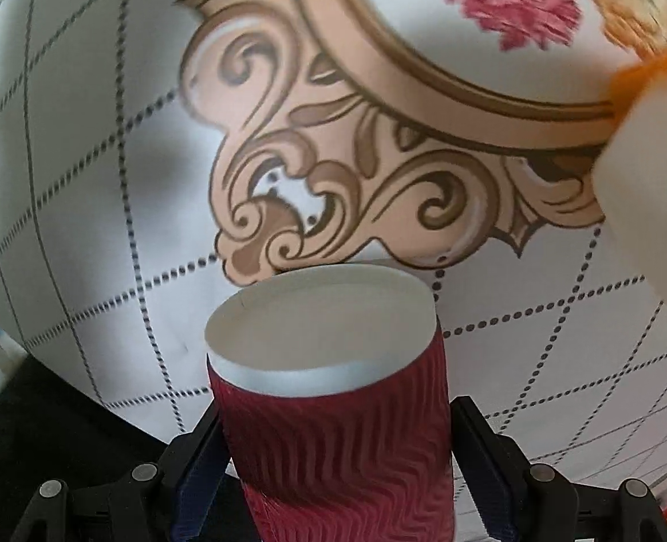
The z-distance from the camera to the dark red ribbed paper cup at pixel column 344, row 469 is 74 mm.
The straight-line distance between the round table at pixel column 115, row 262 and the dark red ribbed paper cup at pixel column 344, row 469 is 115 mm.
In camera coordinates, the surface at column 431, row 252 has a depth of 106 mm.
The 3D distance between the surface at column 513, row 148 and the surface at column 431, row 252 comes to 41 mm.
The round table at pixel column 115, row 262 and the surface at column 573, row 156 differ in depth, and the closer of them is the surface at column 573, row 156.
The estimated depth of the surface at column 150, row 213 from the camera is 110 mm.
Taking depth into account, the surface at column 573, row 156 and the surface at column 297, row 497 are 123 mm apart.
The distance between the lens and the surface at column 359, row 193 is 100 mm.
